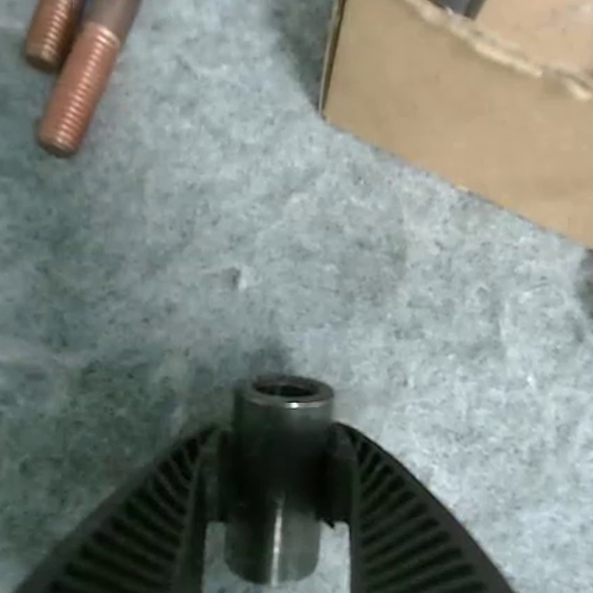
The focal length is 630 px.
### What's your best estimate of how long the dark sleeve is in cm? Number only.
3.8

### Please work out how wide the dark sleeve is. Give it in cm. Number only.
1.9

